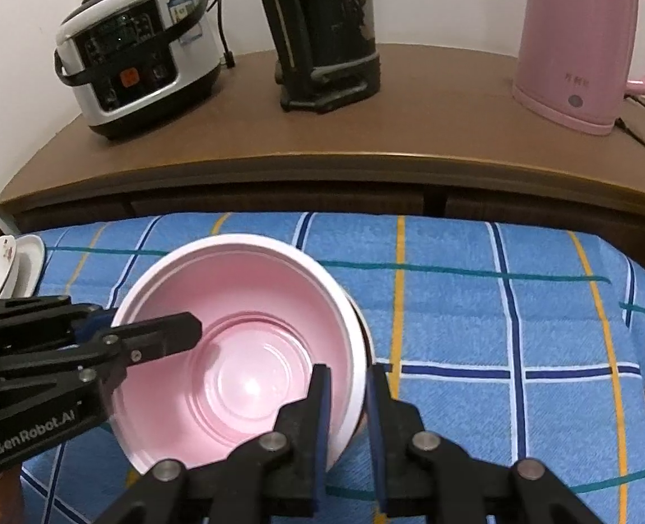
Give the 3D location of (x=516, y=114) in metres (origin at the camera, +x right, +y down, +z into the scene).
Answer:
(0.211, -0.169, 0.310)

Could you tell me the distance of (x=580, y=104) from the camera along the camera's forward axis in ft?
0.863

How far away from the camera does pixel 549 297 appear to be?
0.696 ft

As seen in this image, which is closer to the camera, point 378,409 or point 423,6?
point 378,409

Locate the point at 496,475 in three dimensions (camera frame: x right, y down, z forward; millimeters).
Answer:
(41, 50, 62)

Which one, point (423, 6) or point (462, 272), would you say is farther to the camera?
point (423, 6)

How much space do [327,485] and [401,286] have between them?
0.140 metres

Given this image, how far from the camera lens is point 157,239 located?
30.5 centimetres

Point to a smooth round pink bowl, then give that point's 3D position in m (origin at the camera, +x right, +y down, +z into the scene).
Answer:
(240, 354), at (-0.045, 0.049, 0.176)

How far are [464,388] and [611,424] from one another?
113 millimetres

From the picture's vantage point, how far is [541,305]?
210 millimetres

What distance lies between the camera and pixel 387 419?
0.277ft

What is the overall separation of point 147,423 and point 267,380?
2.65 inches

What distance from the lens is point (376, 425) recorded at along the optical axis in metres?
0.086

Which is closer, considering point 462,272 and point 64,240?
point 462,272

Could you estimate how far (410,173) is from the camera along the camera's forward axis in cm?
27.5

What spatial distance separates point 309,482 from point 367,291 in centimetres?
17.8

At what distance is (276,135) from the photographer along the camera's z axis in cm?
31.1
